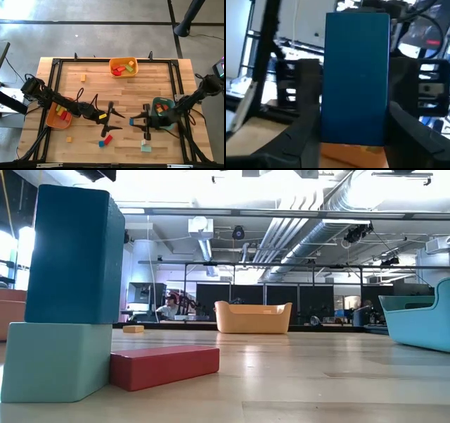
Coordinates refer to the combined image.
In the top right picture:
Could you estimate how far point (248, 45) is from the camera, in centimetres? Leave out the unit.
326.1

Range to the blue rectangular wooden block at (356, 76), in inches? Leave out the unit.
3.7

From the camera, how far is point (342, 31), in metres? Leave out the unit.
0.094

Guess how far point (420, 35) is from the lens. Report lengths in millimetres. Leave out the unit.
1156

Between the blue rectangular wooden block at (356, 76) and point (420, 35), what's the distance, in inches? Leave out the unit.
46.3

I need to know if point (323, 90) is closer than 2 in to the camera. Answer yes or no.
no

